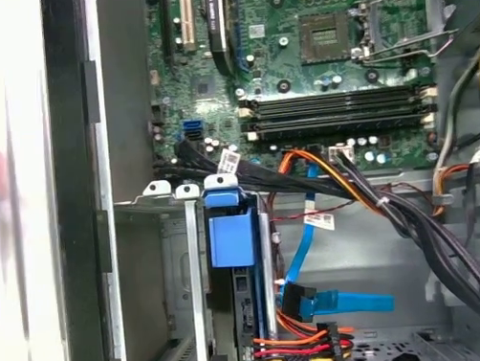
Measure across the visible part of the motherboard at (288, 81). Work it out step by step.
Actual size ~ 24.4 cm
Edge pixels: (151, 81), (433, 81)
Apparent size = 433 - 151 = 282 px
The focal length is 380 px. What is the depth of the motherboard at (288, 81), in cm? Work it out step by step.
Depth = focal length * actual size / apparent size = 380 * 24.4 / 282 = 32.9 cm
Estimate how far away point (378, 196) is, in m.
0.27
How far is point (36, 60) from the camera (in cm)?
37.7
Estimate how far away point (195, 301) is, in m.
0.20
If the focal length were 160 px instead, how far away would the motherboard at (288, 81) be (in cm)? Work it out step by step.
Depth = focal length * actual size / apparent size = 160 * 24.4 / 282 = 13.8 cm
